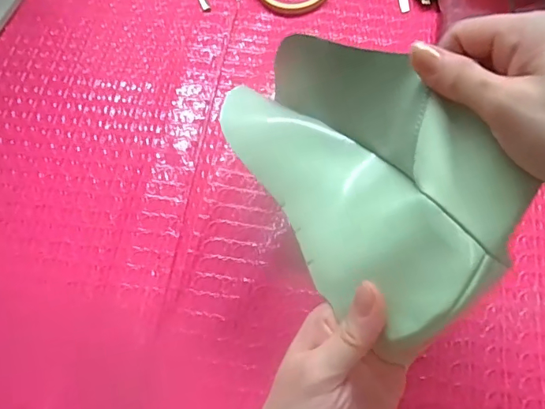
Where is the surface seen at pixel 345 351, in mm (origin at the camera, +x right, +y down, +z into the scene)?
(33, 67, 205)

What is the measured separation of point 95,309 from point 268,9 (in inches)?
14.21

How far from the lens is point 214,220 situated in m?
0.411

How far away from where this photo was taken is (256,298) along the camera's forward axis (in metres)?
0.379

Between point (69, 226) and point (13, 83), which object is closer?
point (69, 226)

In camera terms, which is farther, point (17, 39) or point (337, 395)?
point (17, 39)

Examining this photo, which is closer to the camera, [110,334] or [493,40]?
[493,40]

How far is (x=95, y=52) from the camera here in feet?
1.663

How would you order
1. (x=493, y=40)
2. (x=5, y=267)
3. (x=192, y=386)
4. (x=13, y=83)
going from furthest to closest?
1. (x=13, y=83)
2. (x=5, y=267)
3. (x=192, y=386)
4. (x=493, y=40)

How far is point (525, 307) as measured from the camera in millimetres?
359

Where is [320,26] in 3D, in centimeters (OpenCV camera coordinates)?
(5.3, -19.6, 50.2)

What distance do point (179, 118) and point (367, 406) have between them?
1.087 feet

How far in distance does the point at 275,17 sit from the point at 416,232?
38.9 centimetres

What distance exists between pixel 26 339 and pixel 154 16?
359 millimetres

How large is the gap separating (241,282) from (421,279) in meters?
0.215

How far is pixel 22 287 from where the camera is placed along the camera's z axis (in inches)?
15.68

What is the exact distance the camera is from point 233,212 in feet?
1.357

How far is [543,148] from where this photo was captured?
0.172 metres

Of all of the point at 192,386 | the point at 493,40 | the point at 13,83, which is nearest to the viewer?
the point at 493,40

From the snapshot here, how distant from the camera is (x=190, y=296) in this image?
0.383 meters

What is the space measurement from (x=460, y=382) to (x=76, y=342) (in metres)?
0.303

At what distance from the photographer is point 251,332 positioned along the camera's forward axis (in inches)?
14.57

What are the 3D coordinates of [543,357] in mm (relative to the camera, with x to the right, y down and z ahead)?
(209, 118, 344)
